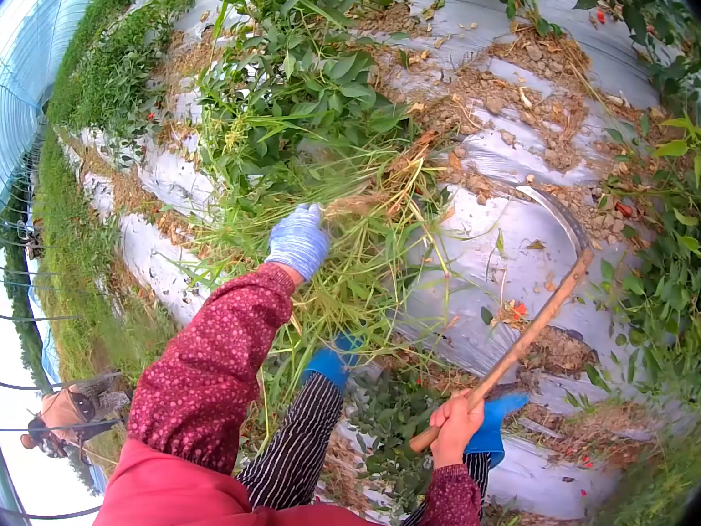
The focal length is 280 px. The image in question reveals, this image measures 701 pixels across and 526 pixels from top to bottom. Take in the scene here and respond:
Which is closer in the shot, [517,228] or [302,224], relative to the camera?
[302,224]

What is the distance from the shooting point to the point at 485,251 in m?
0.539

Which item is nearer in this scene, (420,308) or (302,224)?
(302,224)

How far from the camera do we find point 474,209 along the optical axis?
1.791 feet

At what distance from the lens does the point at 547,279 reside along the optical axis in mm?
487

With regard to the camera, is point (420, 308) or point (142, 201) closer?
point (420, 308)

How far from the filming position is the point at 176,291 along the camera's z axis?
1.063m

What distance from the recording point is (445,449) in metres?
0.337

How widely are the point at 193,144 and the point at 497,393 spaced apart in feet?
4.312

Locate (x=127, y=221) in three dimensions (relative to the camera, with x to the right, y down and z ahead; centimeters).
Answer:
(-137.2, -25.0, 130.6)

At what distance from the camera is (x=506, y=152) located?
48.2cm

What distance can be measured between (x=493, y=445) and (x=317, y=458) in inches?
16.22

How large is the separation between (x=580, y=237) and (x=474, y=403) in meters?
0.351

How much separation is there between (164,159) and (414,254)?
110.9 centimetres

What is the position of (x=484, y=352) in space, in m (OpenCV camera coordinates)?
(0.324, 0.216, 0.598)

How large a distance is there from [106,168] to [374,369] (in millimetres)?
2498

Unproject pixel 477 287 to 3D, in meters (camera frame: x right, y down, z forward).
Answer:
(0.266, 0.051, 0.540)

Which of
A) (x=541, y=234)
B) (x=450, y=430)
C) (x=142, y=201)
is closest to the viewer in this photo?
(x=450, y=430)

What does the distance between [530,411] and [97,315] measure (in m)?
2.230

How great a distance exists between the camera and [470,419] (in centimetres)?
34.8

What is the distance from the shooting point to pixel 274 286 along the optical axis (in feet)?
1.088

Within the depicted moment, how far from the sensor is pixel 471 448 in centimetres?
49.1

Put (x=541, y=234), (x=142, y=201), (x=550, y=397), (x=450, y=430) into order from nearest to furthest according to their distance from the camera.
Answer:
(x=450, y=430), (x=541, y=234), (x=550, y=397), (x=142, y=201)
